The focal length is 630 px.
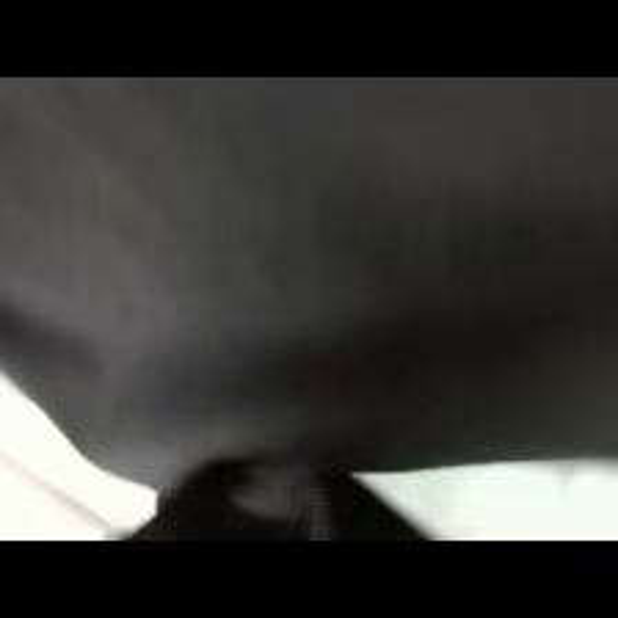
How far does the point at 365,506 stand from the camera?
14.7cm

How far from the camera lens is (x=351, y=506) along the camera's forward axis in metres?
0.147

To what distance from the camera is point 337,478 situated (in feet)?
0.543
